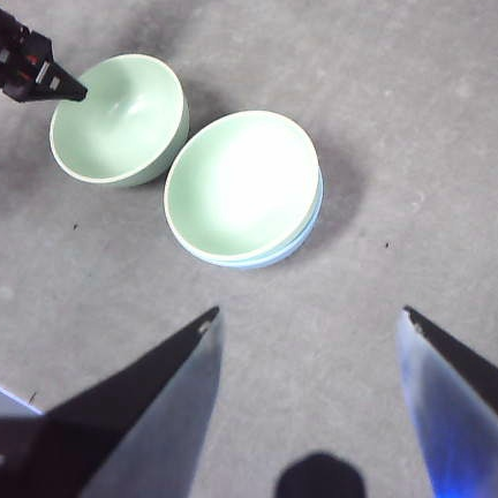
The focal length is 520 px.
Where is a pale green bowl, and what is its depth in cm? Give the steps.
Location: (120, 137)
Edges: (79, 179), (167, 67)
Size in the image = √((167 − 79)² + (179 − 67)²) = 142 px
Real size ≈ 13.7 cm
Depth = focal length × real size / size in the image = 520 × 13.7 / 142 = 50.2 cm
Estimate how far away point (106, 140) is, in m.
0.527
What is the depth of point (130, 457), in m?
0.078
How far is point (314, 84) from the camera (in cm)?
54.9
